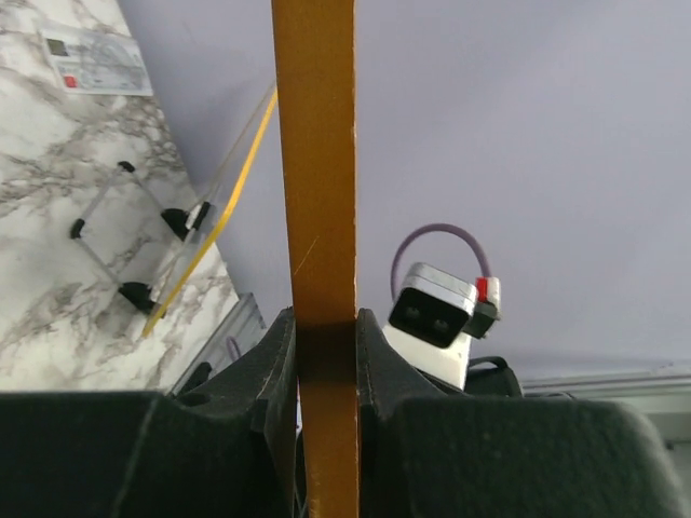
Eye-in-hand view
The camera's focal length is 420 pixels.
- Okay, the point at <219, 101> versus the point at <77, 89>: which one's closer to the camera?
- The point at <77, 89>.
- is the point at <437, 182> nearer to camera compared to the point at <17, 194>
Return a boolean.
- False
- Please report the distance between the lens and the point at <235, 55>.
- About 669 millimeters.
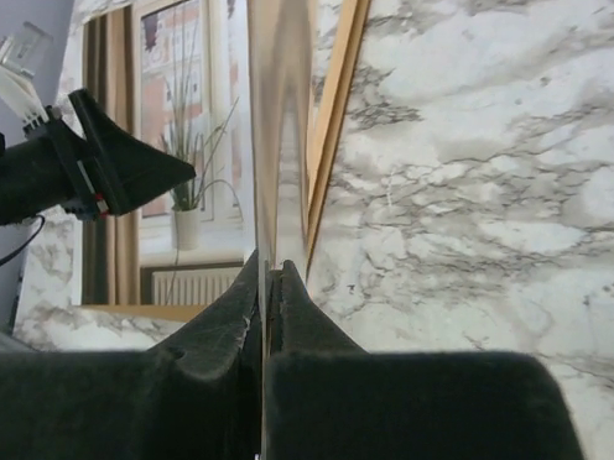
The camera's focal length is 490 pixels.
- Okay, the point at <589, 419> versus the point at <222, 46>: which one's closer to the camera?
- The point at <589, 419>.
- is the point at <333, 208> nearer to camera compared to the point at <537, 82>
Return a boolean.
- False
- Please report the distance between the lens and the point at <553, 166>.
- About 388 millimeters.
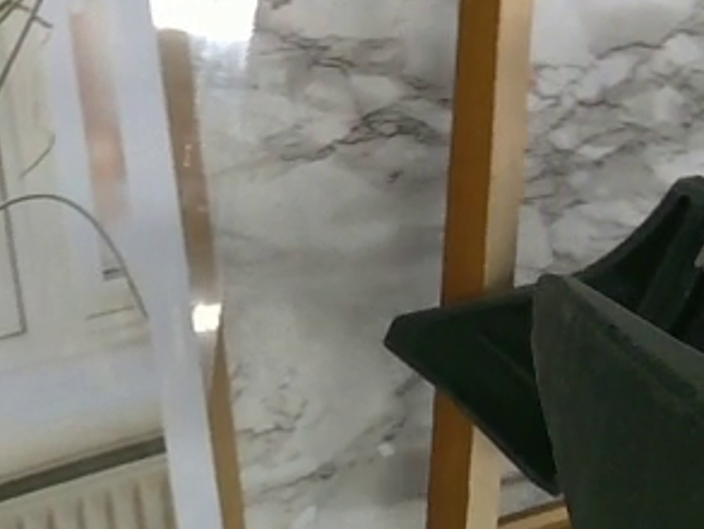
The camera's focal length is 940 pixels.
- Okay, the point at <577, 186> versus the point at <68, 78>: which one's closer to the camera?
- The point at <68, 78>.
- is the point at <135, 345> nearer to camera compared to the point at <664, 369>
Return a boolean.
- False
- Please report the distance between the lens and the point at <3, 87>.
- About 286 millimeters.
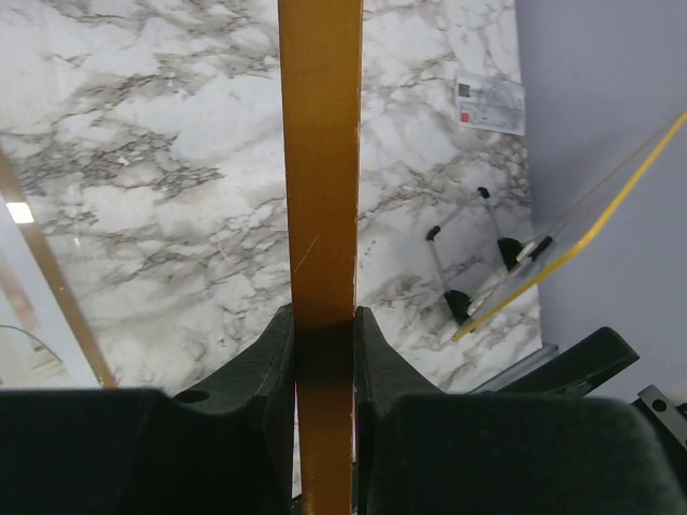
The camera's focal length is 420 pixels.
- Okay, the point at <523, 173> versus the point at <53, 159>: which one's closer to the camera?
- The point at <53, 159>.
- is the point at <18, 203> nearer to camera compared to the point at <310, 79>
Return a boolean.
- False
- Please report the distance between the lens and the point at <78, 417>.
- About 33 millimeters.
